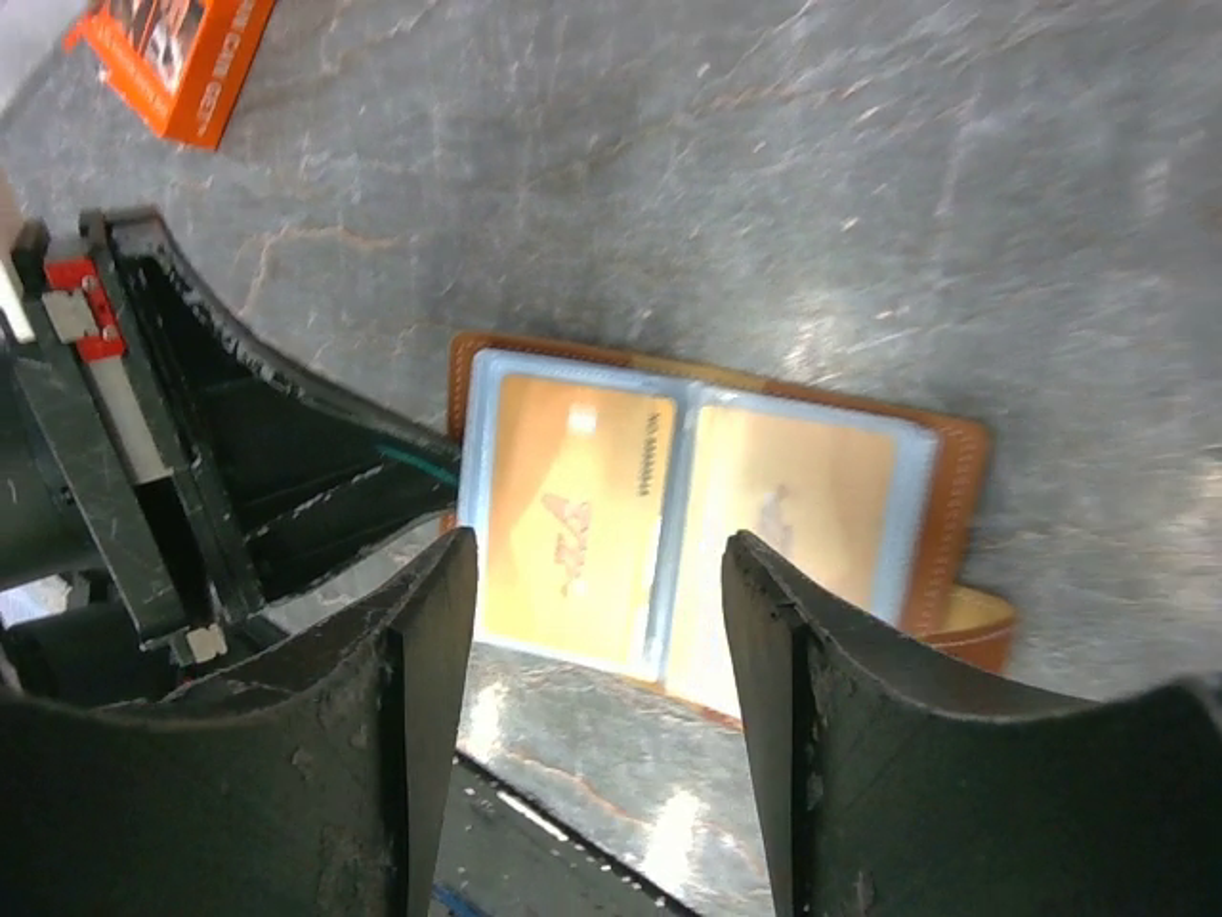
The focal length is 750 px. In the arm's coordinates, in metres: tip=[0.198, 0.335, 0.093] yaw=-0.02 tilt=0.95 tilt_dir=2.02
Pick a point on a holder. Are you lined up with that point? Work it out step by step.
Holder: pixel (707, 533)
Where the gripper would land if lowered vertically: (734, 507)
Error right in the picture: about -0.009 m
Error up in the picture: about -0.008 m
Picture right, in the arm's axes = (cos(yaw), sin(yaw)) = (cos(-0.02), sin(-0.02)) = (1.000, -0.020)
Picture up, in the arm's axes = (-sin(yaw), cos(yaw)) = (0.020, 1.000)
Move = error right * picture right + error up * picture up = -0.009 * (1.000, -0.020) + (-0.008) * (0.020, 1.000) = (-0.009, -0.008) m
Goal = tip + move = (0.198, 0.335) + (-0.009, -0.008) = (0.189, 0.327) m
Distance to move = sqrt((-0.009)^2 + (-0.008)^2) = 0.012 m
Lined up (within 0.02 m)? 0.012 < 0.02, so yes
